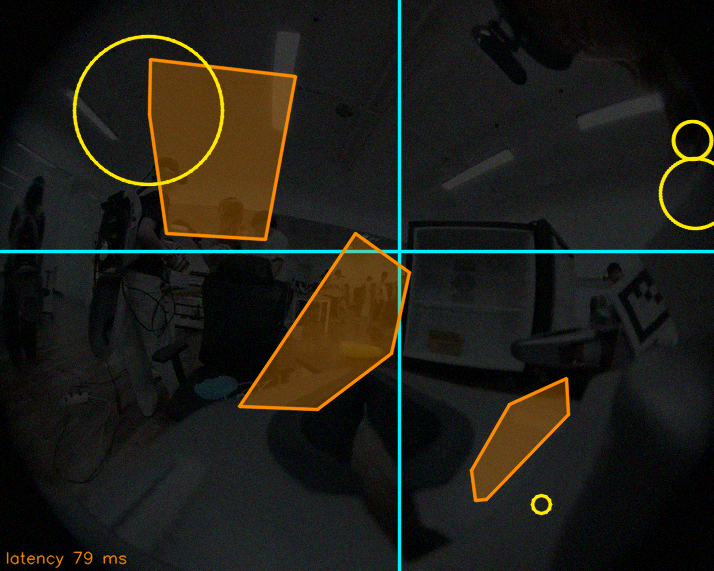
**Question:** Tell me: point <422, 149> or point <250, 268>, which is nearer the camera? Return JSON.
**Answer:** {"answer": "point <250, 268>"}

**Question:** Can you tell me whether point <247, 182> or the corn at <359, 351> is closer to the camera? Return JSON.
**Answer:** {"answer": "corn at <359, 351>"}

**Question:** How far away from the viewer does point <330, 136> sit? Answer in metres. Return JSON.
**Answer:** {"answer_m": 2.29}

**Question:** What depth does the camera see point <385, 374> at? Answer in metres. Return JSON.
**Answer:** {"answer_m": 0.10}

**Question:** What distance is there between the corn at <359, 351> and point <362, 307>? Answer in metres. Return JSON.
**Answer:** {"answer_m": 4.69}

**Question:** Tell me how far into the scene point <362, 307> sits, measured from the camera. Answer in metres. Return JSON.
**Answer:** {"answer_m": 5.23}

